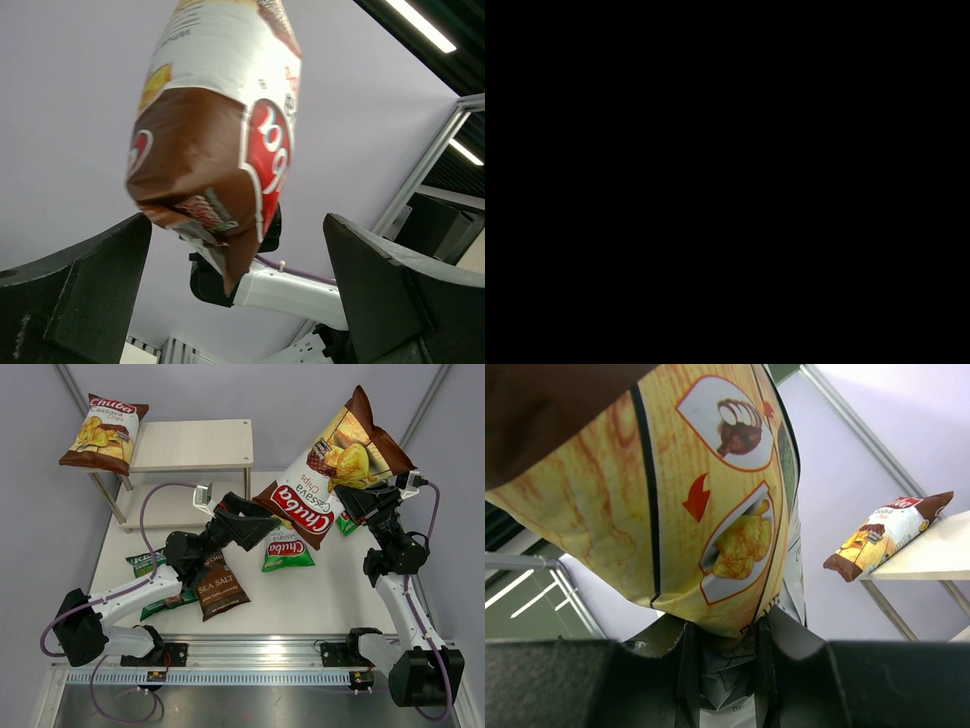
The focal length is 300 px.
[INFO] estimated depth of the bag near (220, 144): 0.121 m
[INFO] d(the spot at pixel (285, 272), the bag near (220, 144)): 0.342 m
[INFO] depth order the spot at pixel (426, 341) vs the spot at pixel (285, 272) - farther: the spot at pixel (285, 272)
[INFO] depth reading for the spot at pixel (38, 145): 0.654 m
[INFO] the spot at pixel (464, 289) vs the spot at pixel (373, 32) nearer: the spot at pixel (464, 289)
